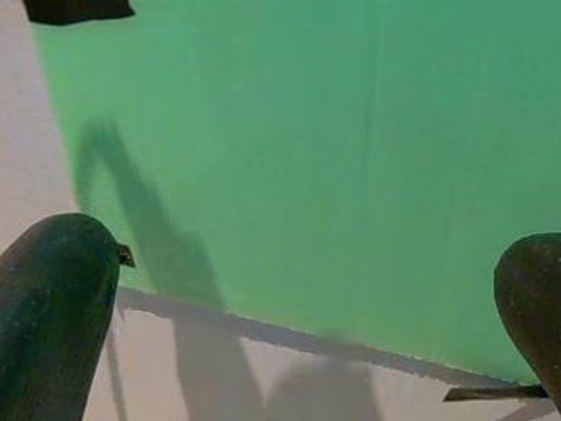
point (x=228, y=169) depth value = 30.5 cm
lens-to-point (x=495, y=217) distance = 27.0 cm
point (x=438, y=88) vs point (x=120, y=366) nearer = point (x=438, y=88)
farthest of point (x=358, y=123) and point (x=357, y=406) = point (x=357, y=406)
point (x=358, y=123) / point (x=438, y=88) distance = 3.7 cm
viewer distance to point (x=194, y=103) = 28.9 cm
point (x=120, y=366) → point (x=495, y=217) length = 30.2 cm
